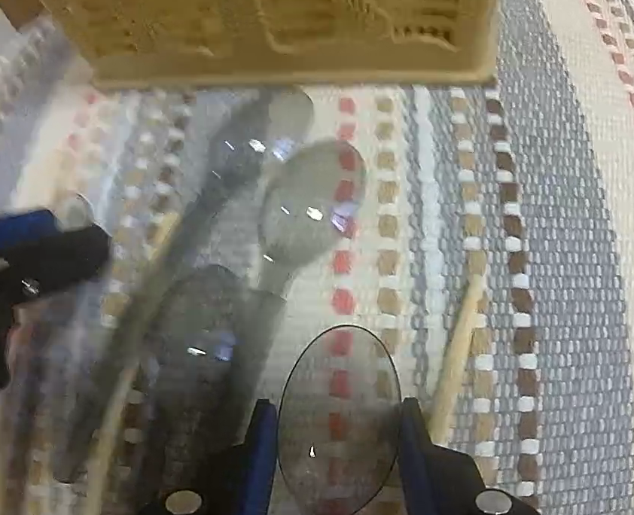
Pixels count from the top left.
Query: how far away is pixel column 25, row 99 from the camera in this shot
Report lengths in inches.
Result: I'd estimate 8.5 in.
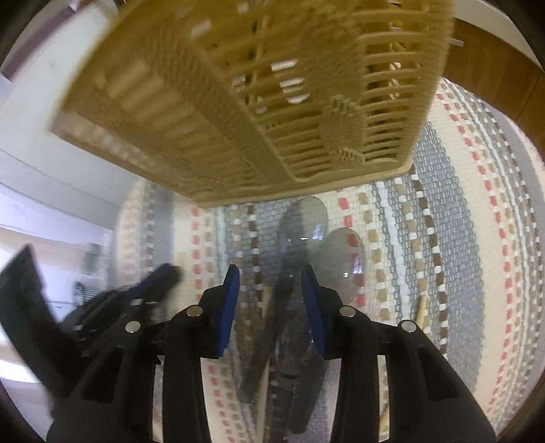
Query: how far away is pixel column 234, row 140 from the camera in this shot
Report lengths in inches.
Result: I'd estimate 3.5 in.
